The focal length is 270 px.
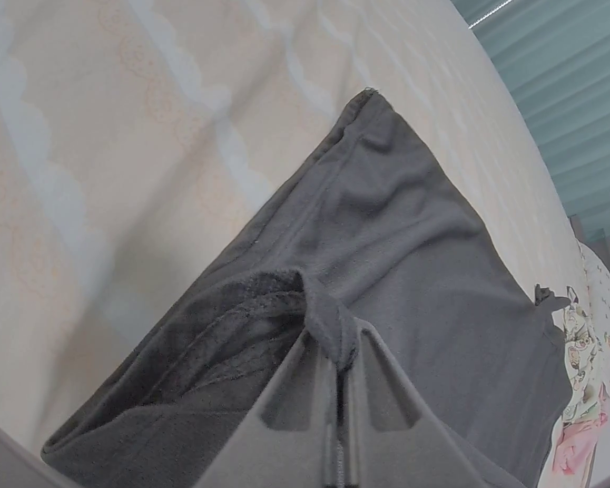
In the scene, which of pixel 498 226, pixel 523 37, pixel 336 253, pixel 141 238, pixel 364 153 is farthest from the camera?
pixel 523 37

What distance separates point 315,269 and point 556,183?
6.186 feet

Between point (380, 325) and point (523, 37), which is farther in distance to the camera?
point (523, 37)

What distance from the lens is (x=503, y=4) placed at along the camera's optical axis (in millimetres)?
781

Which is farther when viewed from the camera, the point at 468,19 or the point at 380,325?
the point at 468,19

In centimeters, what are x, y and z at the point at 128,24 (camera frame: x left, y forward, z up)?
(9.5, 9.8, 10.4)

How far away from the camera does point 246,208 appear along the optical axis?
128 mm

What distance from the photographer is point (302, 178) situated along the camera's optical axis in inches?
5.73

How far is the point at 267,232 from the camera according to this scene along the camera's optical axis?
0.13m

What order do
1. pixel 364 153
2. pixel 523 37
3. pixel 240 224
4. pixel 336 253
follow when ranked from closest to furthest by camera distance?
pixel 240 224 < pixel 336 253 < pixel 364 153 < pixel 523 37

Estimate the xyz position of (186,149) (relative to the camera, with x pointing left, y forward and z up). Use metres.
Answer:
(0.053, 0.113, 0.040)

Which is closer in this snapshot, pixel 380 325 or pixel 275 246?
pixel 275 246

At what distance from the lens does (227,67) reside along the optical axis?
0.422 ft

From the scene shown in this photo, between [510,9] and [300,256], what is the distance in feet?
5.33

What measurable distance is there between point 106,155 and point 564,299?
0.65 meters

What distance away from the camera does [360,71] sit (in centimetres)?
20.1

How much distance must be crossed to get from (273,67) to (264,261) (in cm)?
11.8

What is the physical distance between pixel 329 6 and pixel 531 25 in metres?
1.46

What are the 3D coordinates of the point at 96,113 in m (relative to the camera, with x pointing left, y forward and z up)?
(0.089, 0.091, 0.048)

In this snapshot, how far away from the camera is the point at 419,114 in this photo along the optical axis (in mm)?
246

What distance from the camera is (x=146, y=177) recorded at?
0.10 metres

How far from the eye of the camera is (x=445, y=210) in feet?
0.70

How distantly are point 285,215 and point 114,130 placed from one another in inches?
3.39
